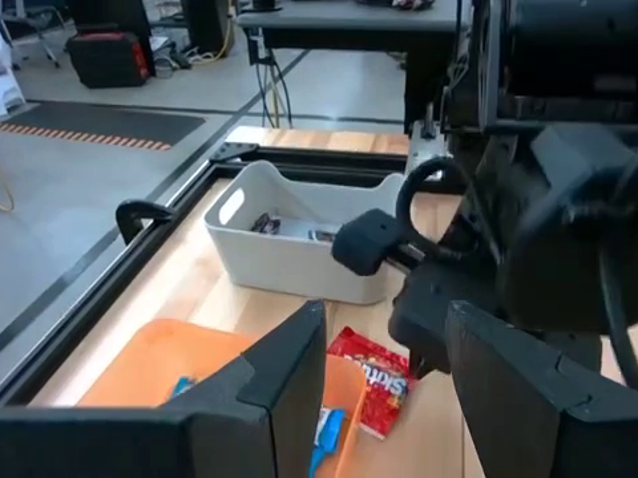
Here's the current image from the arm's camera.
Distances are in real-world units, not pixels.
The Euclidean distance from point (x=93, y=190) to point (x=136, y=39) measures 5.8 feet.
The estimated depth of point (x=136, y=39) from the camera is 11.5 feet.
The photo places point (x=298, y=223) at a depth of 1.8 feet.
Along the camera's viewing axis, point (x=176, y=375) is 1.2 feet out.
Comparing how far point (x=342, y=81) and point (x=485, y=405) are from the camera, the nearer is point (x=485, y=405).
The distance between the lens and point (x=166, y=136) is 9.3 feet.
Point (x=93, y=190) is at a depth of 7.8 feet.
